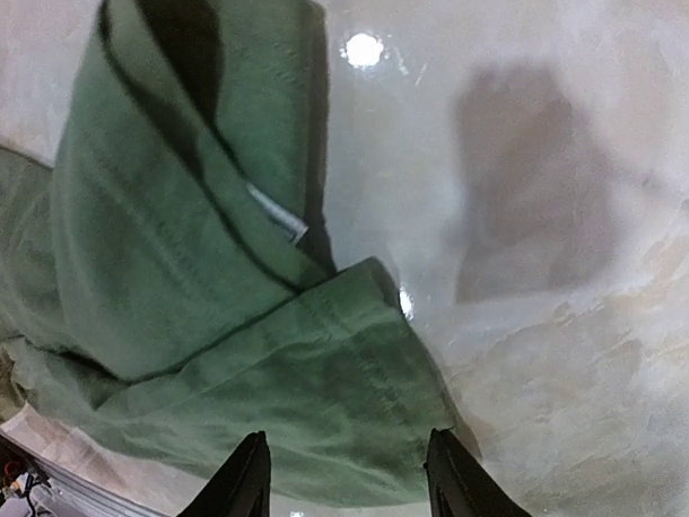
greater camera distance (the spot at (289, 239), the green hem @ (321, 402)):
green hem @ (321, 402)
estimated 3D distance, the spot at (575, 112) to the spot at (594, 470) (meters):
0.16
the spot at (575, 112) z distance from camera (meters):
0.09
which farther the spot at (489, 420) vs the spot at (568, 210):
spot at (489, 420)
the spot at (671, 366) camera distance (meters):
0.11
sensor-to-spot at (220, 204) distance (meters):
0.11
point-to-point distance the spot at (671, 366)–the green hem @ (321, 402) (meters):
0.14
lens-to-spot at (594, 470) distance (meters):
0.14
